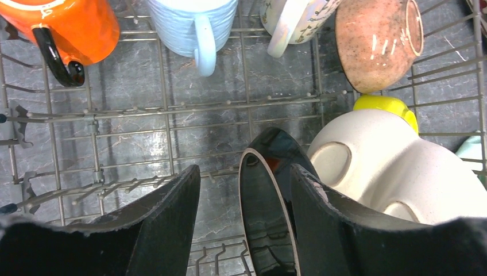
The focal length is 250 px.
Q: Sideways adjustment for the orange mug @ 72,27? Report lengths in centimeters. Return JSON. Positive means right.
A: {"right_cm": -15.6}
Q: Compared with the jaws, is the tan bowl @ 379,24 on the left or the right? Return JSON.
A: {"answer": "right"}
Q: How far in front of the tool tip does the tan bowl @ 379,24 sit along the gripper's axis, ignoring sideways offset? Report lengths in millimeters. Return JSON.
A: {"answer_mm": 179}
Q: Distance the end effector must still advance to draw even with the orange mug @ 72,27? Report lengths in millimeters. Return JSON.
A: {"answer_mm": 140}
